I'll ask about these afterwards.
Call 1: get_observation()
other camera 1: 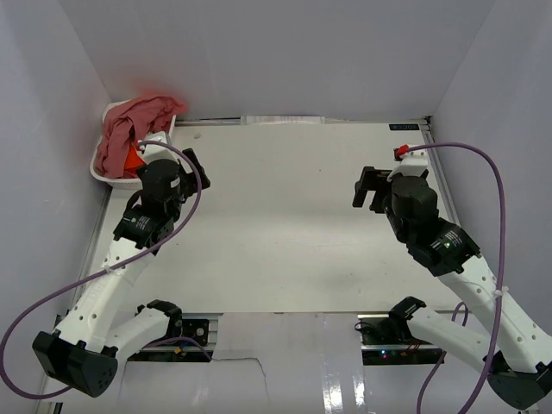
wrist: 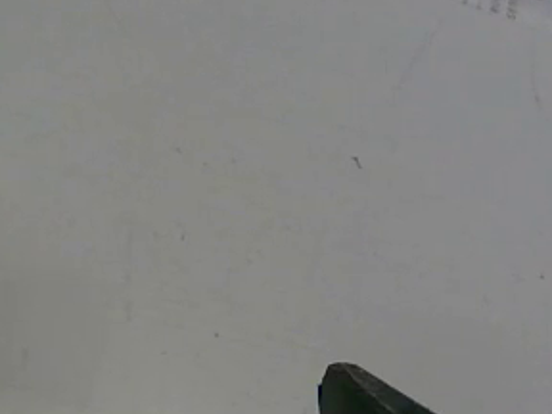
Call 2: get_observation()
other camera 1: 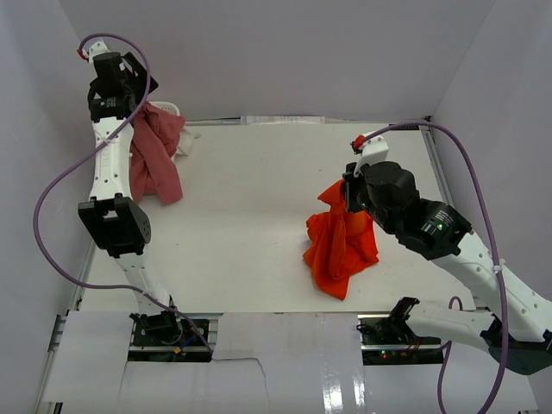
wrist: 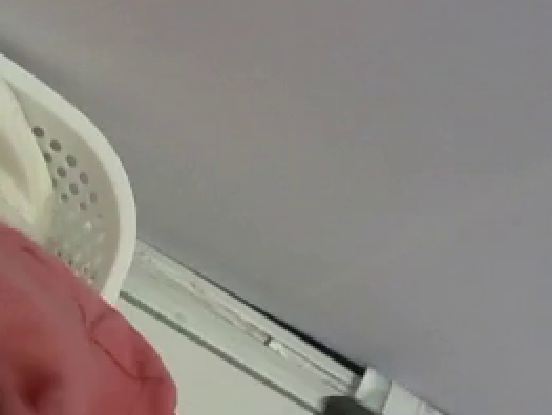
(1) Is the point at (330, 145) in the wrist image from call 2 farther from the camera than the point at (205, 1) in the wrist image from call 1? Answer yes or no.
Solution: No
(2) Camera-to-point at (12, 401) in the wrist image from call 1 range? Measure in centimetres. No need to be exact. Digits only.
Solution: 38
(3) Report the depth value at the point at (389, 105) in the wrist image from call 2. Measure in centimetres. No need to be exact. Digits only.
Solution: 38
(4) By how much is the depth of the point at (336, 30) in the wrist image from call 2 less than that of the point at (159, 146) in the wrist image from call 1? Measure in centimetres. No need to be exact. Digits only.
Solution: 12
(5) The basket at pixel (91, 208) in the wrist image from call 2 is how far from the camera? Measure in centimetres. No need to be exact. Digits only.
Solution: 43
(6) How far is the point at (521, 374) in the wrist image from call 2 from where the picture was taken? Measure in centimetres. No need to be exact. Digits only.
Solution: 52
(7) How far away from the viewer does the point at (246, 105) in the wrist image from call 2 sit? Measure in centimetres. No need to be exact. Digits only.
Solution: 41
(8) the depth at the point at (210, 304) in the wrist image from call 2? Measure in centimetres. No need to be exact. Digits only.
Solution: 54
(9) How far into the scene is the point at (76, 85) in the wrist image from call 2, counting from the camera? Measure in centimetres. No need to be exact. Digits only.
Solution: 44
